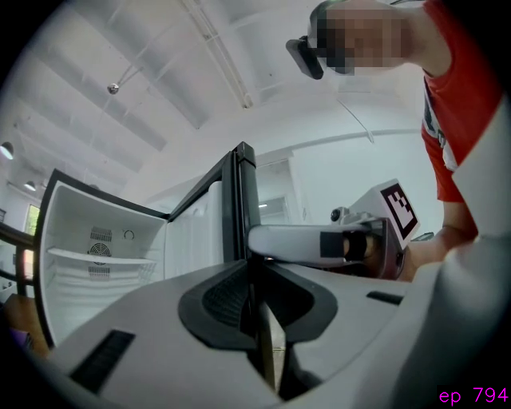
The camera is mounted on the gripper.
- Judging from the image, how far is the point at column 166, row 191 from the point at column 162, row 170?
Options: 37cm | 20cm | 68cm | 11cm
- 68cm
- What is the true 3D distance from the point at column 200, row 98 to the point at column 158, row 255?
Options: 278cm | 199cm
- 278cm
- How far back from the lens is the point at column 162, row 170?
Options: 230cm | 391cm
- 230cm
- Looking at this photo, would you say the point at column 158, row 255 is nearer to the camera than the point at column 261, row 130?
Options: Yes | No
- Yes
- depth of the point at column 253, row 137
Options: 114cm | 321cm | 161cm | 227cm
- 161cm
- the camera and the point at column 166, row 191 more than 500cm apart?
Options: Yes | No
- No
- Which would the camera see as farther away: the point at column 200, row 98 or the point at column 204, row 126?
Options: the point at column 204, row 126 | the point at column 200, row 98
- the point at column 204, row 126
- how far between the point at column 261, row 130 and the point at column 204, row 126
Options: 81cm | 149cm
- 149cm
